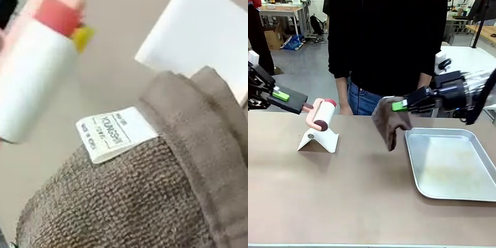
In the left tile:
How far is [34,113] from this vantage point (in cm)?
34.0

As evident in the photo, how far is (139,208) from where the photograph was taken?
0.126 metres

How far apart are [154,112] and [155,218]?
35 millimetres

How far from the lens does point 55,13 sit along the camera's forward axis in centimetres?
31.3

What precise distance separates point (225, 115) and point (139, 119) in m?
0.031

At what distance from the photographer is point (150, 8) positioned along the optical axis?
2.086 ft

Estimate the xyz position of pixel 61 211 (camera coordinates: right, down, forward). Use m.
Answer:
(-0.017, 0.024, 0.122)

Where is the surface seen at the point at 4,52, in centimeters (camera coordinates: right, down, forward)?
(-9.2, -5.7, 34.4)

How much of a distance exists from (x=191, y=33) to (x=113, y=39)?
0.233m

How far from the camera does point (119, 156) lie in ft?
0.437

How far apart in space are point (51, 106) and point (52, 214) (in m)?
0.614

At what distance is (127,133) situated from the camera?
13.9cm

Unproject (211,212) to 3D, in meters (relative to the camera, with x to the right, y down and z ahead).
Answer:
(0.027, 0.026, 0.133)

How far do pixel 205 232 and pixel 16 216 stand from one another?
22.50 inches

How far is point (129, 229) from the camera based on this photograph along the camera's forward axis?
0.124 meters

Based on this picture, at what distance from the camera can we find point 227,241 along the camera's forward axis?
13.5 cm

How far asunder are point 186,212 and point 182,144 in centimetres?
2.0

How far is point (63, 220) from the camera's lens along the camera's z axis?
12.0cm
